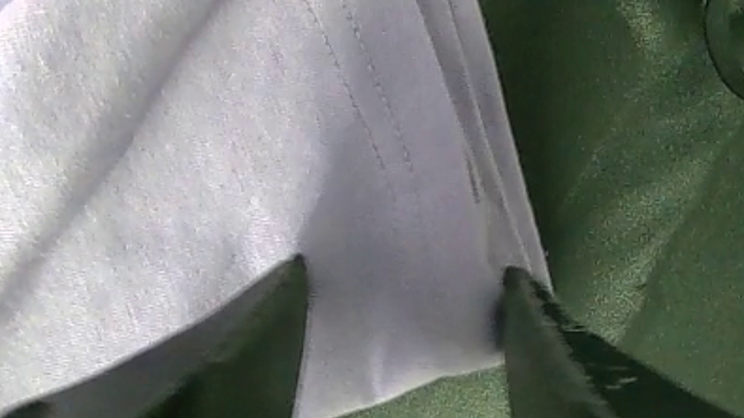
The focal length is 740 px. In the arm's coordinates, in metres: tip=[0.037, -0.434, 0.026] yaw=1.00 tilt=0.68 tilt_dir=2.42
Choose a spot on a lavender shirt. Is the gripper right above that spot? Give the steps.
Lavender shirt: at (398, 339)
Going straight down, the gripper lands at: (400, 267)
Error right in the image ≈ -0.001 m
Error up in the image ≈ -0.017 m
Image right, in the arm's axes = (cos(yaw), sin(yaw)) = (cos(1.00), sin(1.00)) = (0.540, 0.841)
Image up, in the arm's axes = (-sin(yaw), cos(yaw)) = (-0.841, 0.540)
Move = error right · image right + error up · image up = -0.001 · (0.540, 0.841) + (-0.017) · (-0.841, 0.540) = (0.014, -0.010) m
Target = tip + move = (0.037, -0.434) + (0.014, -0.010) = (0.051, -0.444) m
Distance to move = √(0.014² + (-0.010)²) = 0.017 m
Lined up (within 0.02 m)? 0.017 < 0.02, so yes
